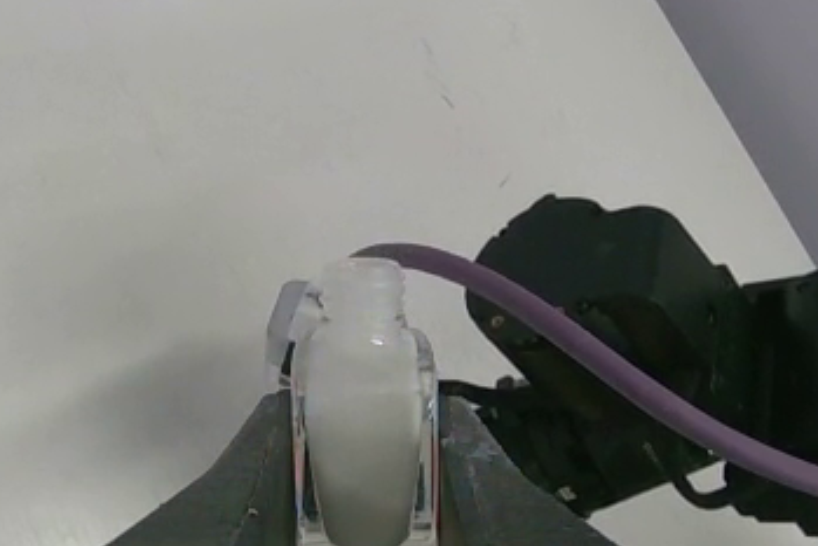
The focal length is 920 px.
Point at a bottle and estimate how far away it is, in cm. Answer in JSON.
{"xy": [362, 373], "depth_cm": 12.3}
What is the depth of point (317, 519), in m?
0.128
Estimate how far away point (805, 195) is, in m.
0.825
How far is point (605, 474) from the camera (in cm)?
33.6
